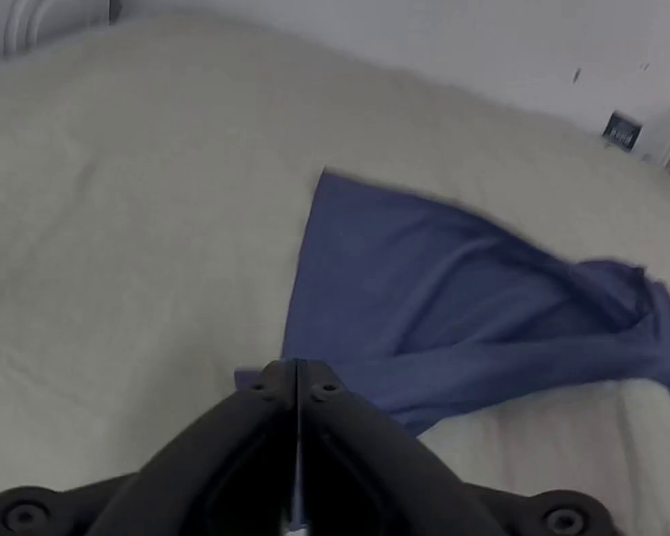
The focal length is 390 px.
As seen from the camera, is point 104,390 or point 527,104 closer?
point 104,390

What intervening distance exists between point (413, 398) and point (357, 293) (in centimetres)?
10.8

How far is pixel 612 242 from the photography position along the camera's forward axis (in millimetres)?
569

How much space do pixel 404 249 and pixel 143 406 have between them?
0.282 metres

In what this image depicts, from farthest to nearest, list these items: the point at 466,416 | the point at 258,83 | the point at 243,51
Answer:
the point at 243,51
the point at 258,83
the point at 466,416

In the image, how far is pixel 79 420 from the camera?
0.202m

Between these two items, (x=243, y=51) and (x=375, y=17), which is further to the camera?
(x=375, y=17)

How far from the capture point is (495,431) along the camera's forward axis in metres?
0.286

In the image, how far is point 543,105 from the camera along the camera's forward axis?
1141mm

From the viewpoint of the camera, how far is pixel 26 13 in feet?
1.802

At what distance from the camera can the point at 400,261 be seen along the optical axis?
1.254ft

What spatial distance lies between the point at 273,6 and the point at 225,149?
847 millimetres

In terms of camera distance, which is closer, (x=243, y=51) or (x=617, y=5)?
(x=243, y=51)

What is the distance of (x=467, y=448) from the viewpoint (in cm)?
27.1

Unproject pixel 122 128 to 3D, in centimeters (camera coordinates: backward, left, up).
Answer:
(-41.9, 27.3, 17.1)

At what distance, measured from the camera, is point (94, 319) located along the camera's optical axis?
0.252m

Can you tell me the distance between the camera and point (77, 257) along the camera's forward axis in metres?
0.279

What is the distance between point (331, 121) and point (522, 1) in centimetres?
89.6

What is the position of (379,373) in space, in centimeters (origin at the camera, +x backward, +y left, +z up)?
(-28.3, -3.3, -8.0)

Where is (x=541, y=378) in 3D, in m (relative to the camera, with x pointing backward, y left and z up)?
(-0.305, -0.180, -0.103)

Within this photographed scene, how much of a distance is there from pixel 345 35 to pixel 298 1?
184mm

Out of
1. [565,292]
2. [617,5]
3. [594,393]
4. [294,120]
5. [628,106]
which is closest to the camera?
[594,393]

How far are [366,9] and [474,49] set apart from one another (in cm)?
37.2
